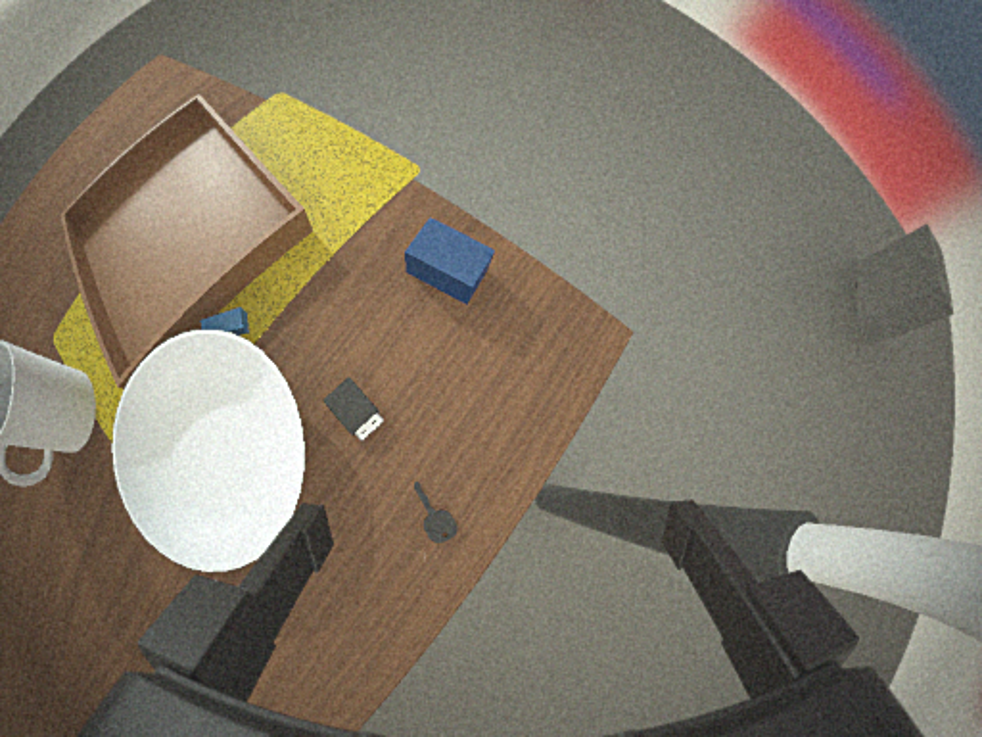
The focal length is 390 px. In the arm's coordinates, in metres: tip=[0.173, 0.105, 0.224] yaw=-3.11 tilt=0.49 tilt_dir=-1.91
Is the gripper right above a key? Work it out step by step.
Key: at (436, 521)
Going straight down, the gripper lands at: (451, 489)
Error right in the image ≈ -0.012 m
Error up in the image ≈ -0.025 m
Image right, in the arm's axes = (cos(yaw), sin(yaw)) = (cos(-3.11), sin(-3.11)) = (-1.000, -0.032)
Image up, in the arm's axes = (-sin(yaw), cos(yaw)) = (0.032, -1.000)
Move = error right × image right + error up × image up = -0.012 × (-1.000, -0.032) + (-0.025) × (0.032, -1.000) = (0.011, 0.025) m
Target = tip + move = (0.173, 0.105) + (0.011, 0.025) = (0.184, 0.130) m
Distance to move = √(0.011² + 0.025²) = 0.027 m
Lined up (within 0.02 m)? 0.027 ≥ 0.02, so no
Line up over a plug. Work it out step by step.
Plug: at (353, 409)
Going straight down, the gripper lands at: (451, 489)
Error right in the image ≈ -0.072 m
Error up in the image ≈ 0.057 m
Image right, in the arm's axes = (cos(yaw), sin(yaw)) = (cos(-3.11), sin(-3.11)) = (-1.000, -0.032)
Image up, in the arm's axes = (-sin(yaw), cos(yaw)) = (0.032, -1.000)
Move = error right × image right + error up × image up = -0.072 × (-1.000, -0.032) + 0.057 × (0.032, -1.000) = (0.074, -0.055) m
Target = tip + move = (0.173, 0.105) + (0.074, -0.055) = (0.247, 0.050) m
Distance to move = √(0.074² + (-0.055)²) = 0.092 m
Lined up before the move (within 0.02 m)? 0.092 ≥ 0.02, so no
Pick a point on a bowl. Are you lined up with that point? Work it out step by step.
Bowl: at (208, 450)
Going straight down, the gripper lands at: (451, 489)
Error right in the image ≈ -0.197 m
Error up in the image ≈ 0.020 m
Image right, in the arm's axes = (cos(yaw), sin(yaw)) = (cos(-3.11), sin(-3.11)) = (-1.000, -0.032)
Image up, in the arm's axes = (-sin(yaw), cos(yaw)) = (0.032, -1.000)
Move = error right × image right + error up × image up = -0.197 × (-1.000, -0.032) + 0.020 × (0.032, -1.000) = (0.198, -0.014) m
Target = tip + move = (0.173, 0.105) + (0.198, -0.014) = (0.371, 0.091) m
Distance to move = √(0.198² + (-0.014)²) = 0.198 m
Lined up (within 0.02 m)? 0.198 ≥ 0.02, so no
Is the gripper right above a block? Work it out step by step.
Block: at (447, 260)
Going straight down, the gripper lands at: (451, 489)
Error right in the image ≈ -0.007 m
Error up in the image ≈ 0.168 m
Image right, in the arm's axes = (cos(yaw), sin(yaw)) = (cos(-3.11), sin(-3.11)) = (-1.000, -0.032)
Image up, in the arm's axes = (-sin(yaw), cos(yaw)) = (0.032, -1.000)
Move = error right × image right + error up × image up = -0.007 × (-1.000, -0.032) + 0.168 × (0.032, -1.000) = (0.012, -0.168) m
Target = tip + move = (0.173, 0.105) + (0.012, -0.168) = (0.185, -0.063) m
Distance to move = √(0.012² + (-0.168)²) = 0.168 m
Lined up (within 0.02 m)? 0.168 ≥ 0.02, so no
